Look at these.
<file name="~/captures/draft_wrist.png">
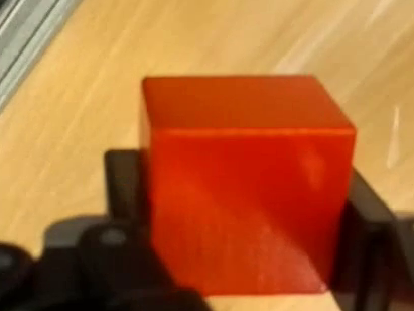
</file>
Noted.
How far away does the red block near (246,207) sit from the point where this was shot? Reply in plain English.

Its depth is about 0.143 metres.

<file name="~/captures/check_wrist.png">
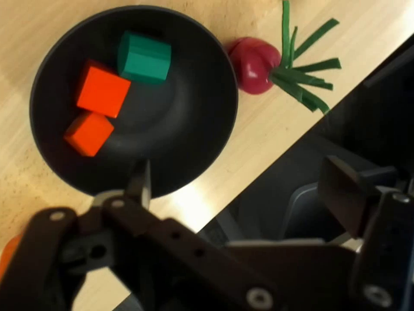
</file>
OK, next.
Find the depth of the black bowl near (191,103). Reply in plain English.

Estimated at 0.319 metres.

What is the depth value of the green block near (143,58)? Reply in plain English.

Depth: 0.258 metres.

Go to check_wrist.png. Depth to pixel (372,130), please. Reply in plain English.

Around 1.761 metres.

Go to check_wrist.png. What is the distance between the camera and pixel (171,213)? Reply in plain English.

I'd estimate 0.414 metres.

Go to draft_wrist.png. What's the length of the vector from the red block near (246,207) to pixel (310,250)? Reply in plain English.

Estimated: 0.016 metres.

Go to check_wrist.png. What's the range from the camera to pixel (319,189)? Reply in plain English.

Estimated at 0.169 metres.

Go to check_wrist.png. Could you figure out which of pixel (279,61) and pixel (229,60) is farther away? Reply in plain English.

It would be pixel (279,61).

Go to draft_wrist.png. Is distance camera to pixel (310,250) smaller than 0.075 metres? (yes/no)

no

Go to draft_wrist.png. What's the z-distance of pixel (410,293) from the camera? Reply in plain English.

Estimated at 0.117 metres.

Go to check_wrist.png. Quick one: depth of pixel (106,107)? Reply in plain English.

That's 0.269 metres.

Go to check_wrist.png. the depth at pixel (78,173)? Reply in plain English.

0.271 metres, roughly.

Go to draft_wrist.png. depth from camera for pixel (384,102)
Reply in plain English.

Approximately 0.209 metres.

